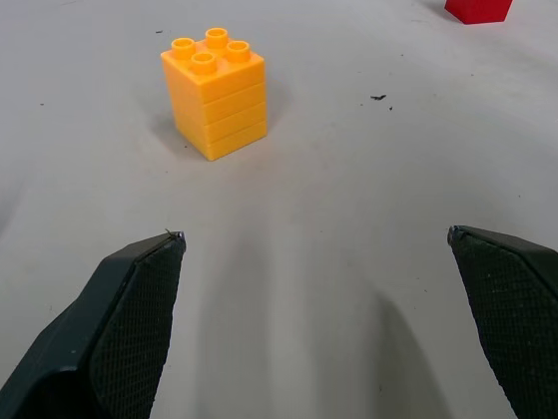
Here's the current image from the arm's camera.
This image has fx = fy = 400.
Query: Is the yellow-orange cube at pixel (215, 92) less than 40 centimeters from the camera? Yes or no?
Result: yes
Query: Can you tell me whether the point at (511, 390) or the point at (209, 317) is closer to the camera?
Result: the point at (511, 390)
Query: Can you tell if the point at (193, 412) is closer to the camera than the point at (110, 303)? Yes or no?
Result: no
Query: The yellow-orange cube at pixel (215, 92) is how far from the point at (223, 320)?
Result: ~8.8 centimeters
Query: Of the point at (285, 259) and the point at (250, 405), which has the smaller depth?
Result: the point at (250, 405)
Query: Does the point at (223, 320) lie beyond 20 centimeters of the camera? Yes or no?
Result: no
